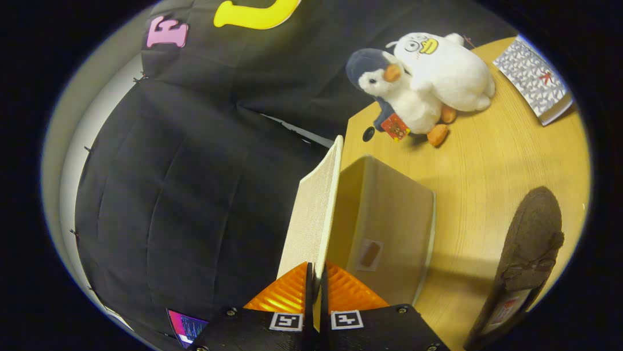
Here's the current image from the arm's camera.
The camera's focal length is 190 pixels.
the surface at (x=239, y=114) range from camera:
0.864 m.
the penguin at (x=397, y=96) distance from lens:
0.284 m.
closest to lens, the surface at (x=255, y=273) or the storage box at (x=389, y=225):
The storage box at (x=389, y=225).
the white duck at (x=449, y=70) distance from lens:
0.193 m.
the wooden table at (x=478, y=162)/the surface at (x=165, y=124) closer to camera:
The wooden table at (x=478, y=162).
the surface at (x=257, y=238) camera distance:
0.824 m.
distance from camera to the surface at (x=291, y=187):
0.917 m.
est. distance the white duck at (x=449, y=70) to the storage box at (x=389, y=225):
0.296 m.
